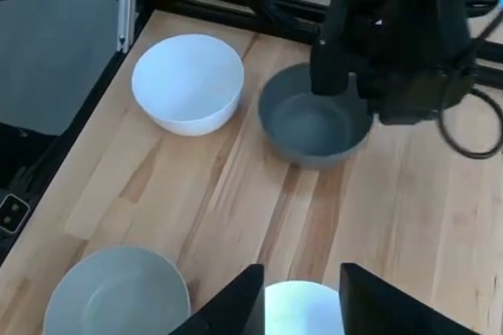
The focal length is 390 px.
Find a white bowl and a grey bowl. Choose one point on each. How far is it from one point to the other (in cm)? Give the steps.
White bowl: at (187, 77), depth ≈ 58.7 cm
Grey bowl: at (316, 126), depth ≈ 54.5 cm
Gap across the image ≈ 21.0 cm
Depth gap = 58.7 − 54.5 = 4.2 cm
Straight-line distance = √(gap across the image² + depth gap²) = √(21.0² + 4.2²) = 21.4 cm
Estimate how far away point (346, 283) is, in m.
0.097
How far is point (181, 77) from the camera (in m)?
0.583
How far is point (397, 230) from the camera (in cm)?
50.9
